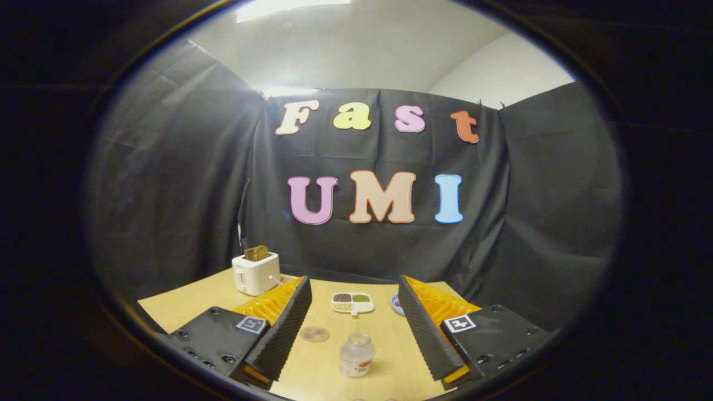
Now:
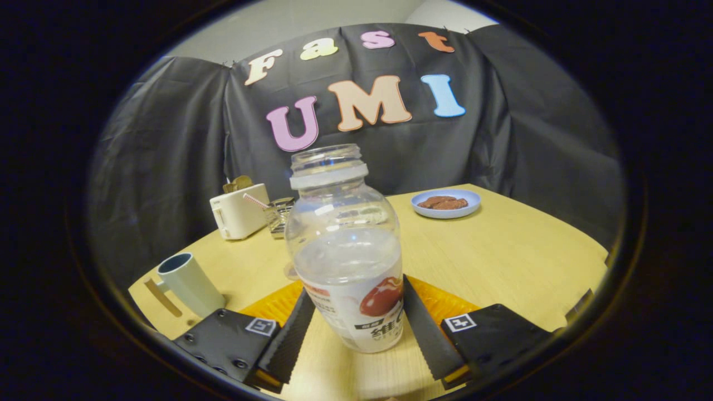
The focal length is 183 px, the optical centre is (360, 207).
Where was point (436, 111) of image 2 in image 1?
[437, 216]
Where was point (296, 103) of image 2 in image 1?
[318, 180]
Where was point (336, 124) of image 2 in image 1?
[348, 213]
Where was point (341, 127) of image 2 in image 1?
[352, 218]
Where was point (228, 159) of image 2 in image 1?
[243, 207]
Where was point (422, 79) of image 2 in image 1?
[436, 179]
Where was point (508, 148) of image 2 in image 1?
[490, 252]
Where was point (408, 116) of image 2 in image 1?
[411, 217]
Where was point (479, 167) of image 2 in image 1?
[458, 267]
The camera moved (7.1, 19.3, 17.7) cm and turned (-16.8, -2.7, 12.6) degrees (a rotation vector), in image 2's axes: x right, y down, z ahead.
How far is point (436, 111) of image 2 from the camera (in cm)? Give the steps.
Same point in image 1: (437, 216)
Lens distortion: too large to triangulate
Depth ≈ 64.1 cm
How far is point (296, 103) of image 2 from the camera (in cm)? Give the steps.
Same point in image 1: (318, 180)
Lens distortion: too large to triangulate
Depth ≈ 74.4 cm
